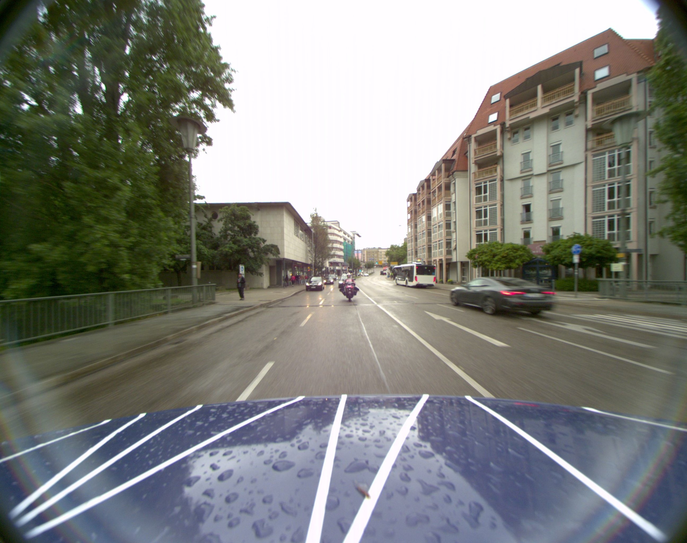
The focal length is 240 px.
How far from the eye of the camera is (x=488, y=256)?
23603mm

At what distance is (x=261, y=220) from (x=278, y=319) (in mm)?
20862

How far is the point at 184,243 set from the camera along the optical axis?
72.4 feet

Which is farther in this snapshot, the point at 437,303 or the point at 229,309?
the point at 437,303

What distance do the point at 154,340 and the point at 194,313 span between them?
443 cm

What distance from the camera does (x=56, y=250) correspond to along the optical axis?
8932 millimetres

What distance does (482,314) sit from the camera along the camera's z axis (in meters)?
9.60

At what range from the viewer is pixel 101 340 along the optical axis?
20.4 ft

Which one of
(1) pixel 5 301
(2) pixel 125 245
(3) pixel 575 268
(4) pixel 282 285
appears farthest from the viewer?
(4) pixel 282 285

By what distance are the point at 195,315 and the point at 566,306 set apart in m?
12.7

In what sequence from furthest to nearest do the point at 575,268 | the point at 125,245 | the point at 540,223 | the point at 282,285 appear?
the point at 282,285 > the point at 540,223 > the point at 575,268 > the point at 125,245

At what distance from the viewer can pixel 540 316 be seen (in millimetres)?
6738

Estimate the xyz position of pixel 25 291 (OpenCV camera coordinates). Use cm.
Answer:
(-1046, 58, 790)

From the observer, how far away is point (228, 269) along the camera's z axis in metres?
26.8

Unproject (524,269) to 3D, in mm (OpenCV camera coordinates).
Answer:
(17769, -468, 23877)

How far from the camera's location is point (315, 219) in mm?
43602

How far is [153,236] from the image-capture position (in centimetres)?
1075

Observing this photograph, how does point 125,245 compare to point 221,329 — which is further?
point 125,245

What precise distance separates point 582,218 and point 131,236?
33.8 m

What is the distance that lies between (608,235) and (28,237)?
121 feet

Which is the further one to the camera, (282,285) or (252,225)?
(282,285)

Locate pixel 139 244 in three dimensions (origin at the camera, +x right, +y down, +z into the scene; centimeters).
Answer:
(-848, -125, 998)

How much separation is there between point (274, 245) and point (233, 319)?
19000mm
